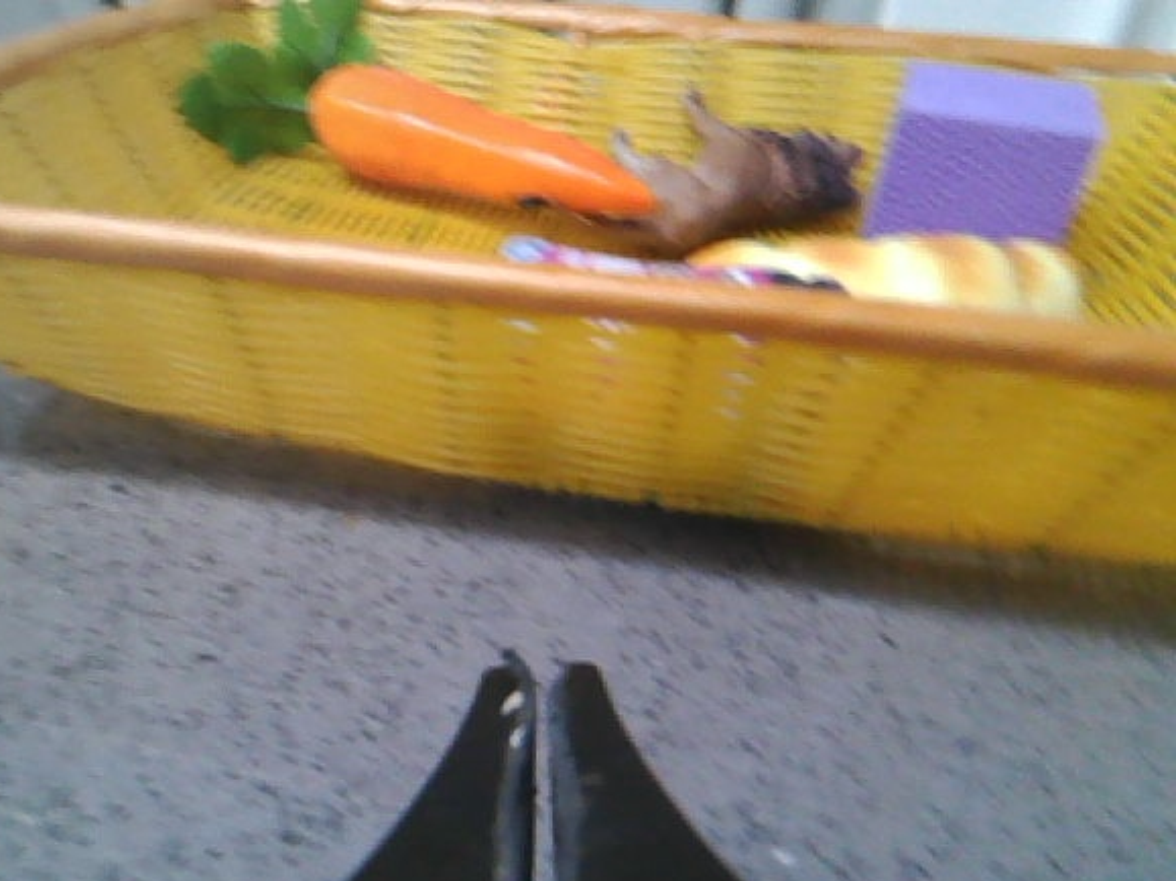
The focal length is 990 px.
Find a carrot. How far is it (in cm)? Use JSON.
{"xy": [464, 141], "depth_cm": 35.9}
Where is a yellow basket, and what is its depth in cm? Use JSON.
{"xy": [484, 376], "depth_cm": 19.8}
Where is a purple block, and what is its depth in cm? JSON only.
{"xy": [982, 153], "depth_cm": 32.3}
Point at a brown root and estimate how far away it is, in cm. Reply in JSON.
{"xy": [750, 185], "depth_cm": 36.8}
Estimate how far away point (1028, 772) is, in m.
0.182
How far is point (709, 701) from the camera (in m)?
0.191
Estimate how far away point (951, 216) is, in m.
0.336
